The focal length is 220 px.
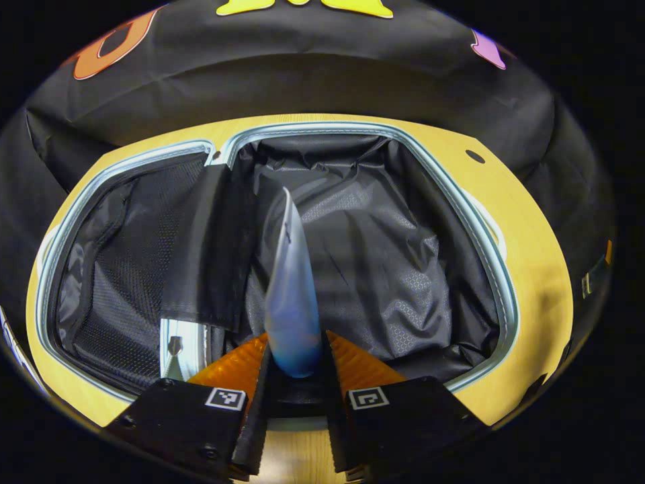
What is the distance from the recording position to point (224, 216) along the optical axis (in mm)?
148

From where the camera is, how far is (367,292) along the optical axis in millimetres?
168

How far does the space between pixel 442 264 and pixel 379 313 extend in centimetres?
7.8

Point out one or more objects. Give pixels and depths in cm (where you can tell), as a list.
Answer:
- pale blue tube [289,282]
- suitcase [478,249]: 13.4 cm

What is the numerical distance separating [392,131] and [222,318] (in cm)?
28.1

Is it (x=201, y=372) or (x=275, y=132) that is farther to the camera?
(x=275, y=132)

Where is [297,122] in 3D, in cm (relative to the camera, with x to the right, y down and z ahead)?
(-2.5, -16.0, 21.4)

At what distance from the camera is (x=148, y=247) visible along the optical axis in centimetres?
14.8

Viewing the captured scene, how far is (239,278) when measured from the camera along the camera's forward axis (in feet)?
0.470

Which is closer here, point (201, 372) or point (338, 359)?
point (201, 372)

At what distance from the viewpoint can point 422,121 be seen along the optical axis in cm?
40.8

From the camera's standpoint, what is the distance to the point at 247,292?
0.150m

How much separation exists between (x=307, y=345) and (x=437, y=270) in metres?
0.136

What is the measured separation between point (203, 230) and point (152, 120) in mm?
457

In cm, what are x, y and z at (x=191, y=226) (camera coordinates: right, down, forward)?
(-9.3, -1.3, 13.0)

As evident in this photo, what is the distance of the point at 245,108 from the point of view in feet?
1.109

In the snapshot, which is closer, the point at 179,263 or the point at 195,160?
the point at 179,263

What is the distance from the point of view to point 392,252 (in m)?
0.188
